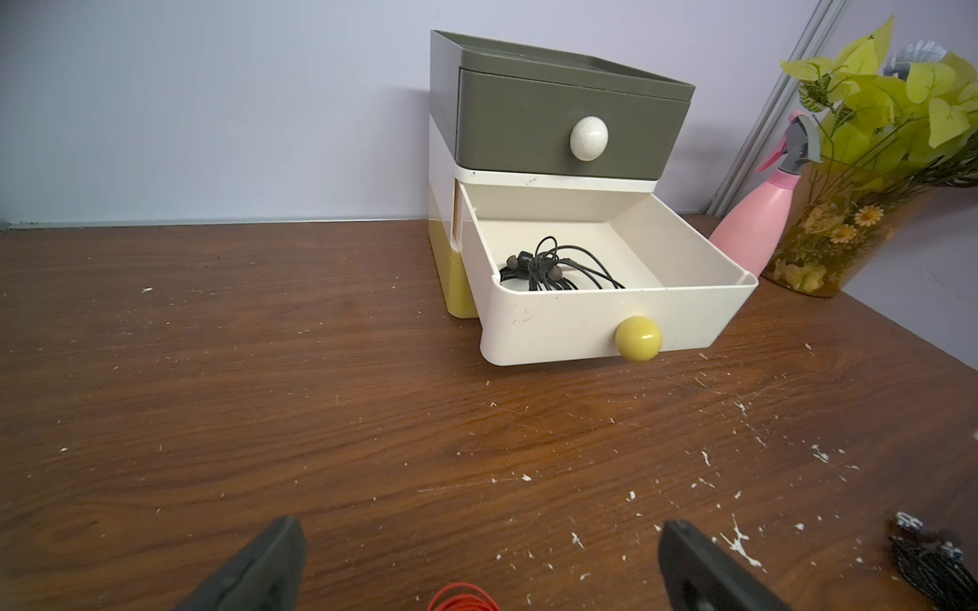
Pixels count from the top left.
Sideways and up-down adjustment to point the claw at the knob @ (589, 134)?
The end effector points straight at the knob @ (589, 134) after shifting 7.7cm to the right and 9.6cm up.
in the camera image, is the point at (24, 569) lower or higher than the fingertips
The point at (24, 569) is lower in the camera image.
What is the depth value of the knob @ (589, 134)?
The knob @ (589, 134) sits 26.5cm from the camera.
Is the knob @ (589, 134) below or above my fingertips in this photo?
The knob @ (589, 134) appears above the fingertips in the photo.
